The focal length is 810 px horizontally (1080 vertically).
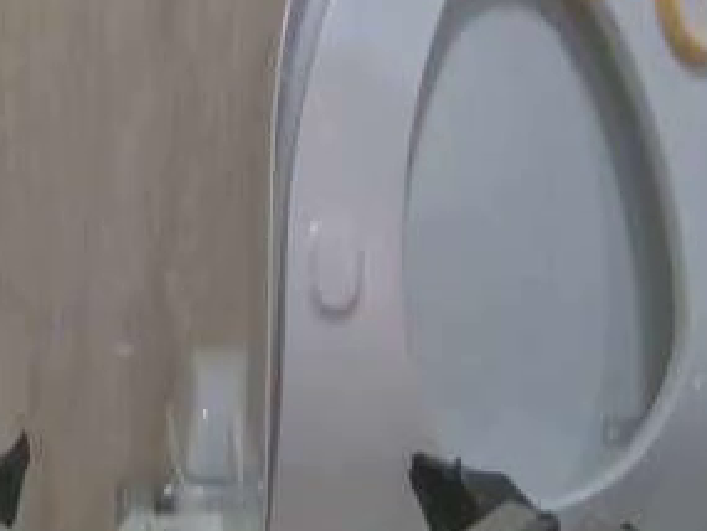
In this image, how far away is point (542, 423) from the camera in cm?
64.6

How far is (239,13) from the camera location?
2.611 feet

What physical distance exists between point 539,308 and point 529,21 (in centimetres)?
16.5

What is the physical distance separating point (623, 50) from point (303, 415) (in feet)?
1.011

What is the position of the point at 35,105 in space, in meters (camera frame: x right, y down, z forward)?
(-0.307, -0.116, 0.732)

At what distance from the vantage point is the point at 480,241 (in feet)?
2.105

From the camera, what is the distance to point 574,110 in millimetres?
661

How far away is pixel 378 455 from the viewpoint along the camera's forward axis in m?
0.547

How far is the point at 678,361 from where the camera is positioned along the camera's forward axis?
0.611m

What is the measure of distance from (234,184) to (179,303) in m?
0.106

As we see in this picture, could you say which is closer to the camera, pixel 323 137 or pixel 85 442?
pixel 323 137

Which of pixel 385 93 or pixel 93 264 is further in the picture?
pixel 93 264

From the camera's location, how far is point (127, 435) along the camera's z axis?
2.591ft

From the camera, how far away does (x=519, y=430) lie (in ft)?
2.105

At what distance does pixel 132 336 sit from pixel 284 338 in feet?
1.024

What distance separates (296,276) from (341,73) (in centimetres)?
11.1

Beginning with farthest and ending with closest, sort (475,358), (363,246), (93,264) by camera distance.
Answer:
(93,264), (475,358), (363,246)

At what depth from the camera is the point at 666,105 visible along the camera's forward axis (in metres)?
0.625

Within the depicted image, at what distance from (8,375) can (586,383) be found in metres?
0.513

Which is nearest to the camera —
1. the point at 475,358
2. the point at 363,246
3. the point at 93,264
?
the point at 363,246

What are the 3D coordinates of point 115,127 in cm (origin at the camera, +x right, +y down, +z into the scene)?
(-23.5, -10.1, 75.9)

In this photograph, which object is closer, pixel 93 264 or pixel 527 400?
pixel 527 400

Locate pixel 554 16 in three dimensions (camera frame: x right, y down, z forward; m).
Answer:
(0.146, -0.142, 0.647)
